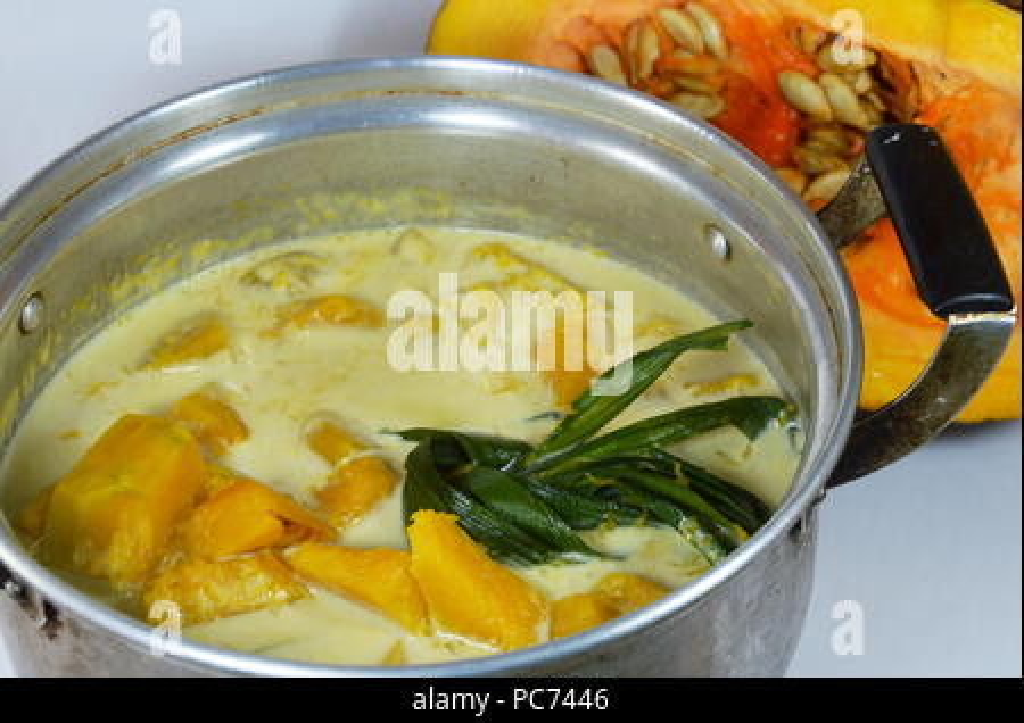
Does the pumpkin chunk near (124, 501) lie beyond 1000 mm of the camera? Return a boolean.
=> false
Estimate, in the real 3D scene, the distance from the pumpkin chunk near (124, 501) to the black plastic handle near (938, 221).
=> 223 mm
Estimate the distance from the camera to the black plastic handle near (938, 221).
=> 630 mm
Is the pot handle near (938, 278) more distant from the camera than 400 mm? Return a boolean.
=> true
Tell me if the pandan leaf near (640, 383) is beyond 1700 mm from the camera. Return a boolean.
=> false
If you stretched a string from the pandan leaf near (640, 383) straight to the pot handle near (938, 278), how long would it be?
=> 106 mm
How far away from the viewer does the spot at pixel (752, 201) sit?
=> 707 mm
